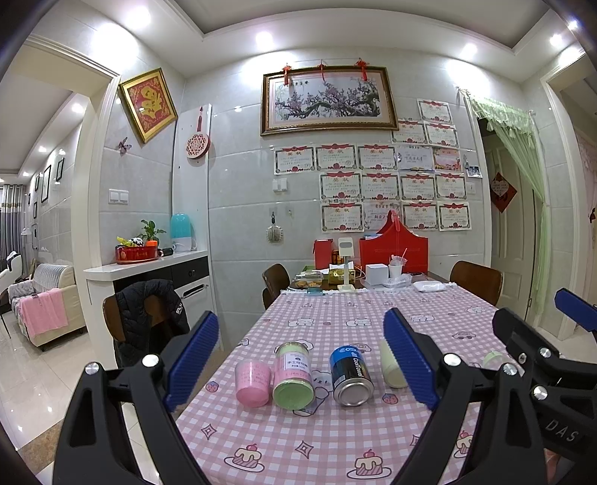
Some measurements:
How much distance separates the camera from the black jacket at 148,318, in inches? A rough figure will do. roughly 32 in
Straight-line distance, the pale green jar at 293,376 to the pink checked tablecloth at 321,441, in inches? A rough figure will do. roughly 5 in
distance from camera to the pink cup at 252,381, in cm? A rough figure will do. roughly 31 cm
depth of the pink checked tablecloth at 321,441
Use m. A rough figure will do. roughly 0.23 m
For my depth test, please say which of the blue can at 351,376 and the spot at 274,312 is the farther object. the spot at 274,312
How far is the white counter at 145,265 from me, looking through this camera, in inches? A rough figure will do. roughly 39 in
